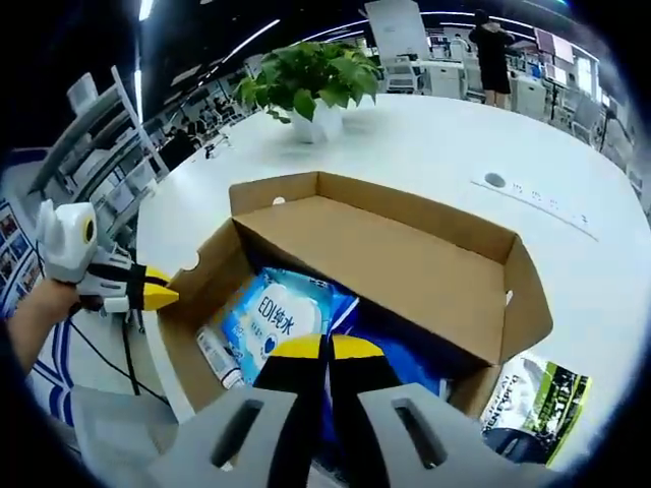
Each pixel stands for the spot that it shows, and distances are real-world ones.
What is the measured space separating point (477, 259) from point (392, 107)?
26.75 inches

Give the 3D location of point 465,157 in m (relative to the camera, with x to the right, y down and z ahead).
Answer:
(0.280, -0.168, 0.342)

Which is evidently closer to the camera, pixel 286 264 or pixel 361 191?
pixel 286 264

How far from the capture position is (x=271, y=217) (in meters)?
0.249

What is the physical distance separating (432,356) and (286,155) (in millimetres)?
576

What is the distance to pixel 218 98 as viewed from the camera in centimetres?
462.7

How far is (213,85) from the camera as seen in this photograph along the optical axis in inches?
171.21

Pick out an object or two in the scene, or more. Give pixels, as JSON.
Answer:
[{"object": "printed packet", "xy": [535, 403]}]

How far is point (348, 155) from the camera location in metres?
0.455

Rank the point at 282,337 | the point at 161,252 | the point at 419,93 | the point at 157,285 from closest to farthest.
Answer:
1. the point at 282,337
2. the point at 157,285
3. the point at 161,252
4. the point at 419,93

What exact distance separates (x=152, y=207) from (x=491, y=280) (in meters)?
1.183

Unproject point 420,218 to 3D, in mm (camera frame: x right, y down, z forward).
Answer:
(114, -27, 241)

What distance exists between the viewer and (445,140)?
1.311ft

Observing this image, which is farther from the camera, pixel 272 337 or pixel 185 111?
pixel 185 111

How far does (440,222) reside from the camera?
0.224m

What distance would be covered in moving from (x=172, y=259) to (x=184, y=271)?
10.16 inches

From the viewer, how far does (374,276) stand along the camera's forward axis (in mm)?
153

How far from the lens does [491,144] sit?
35.0cm
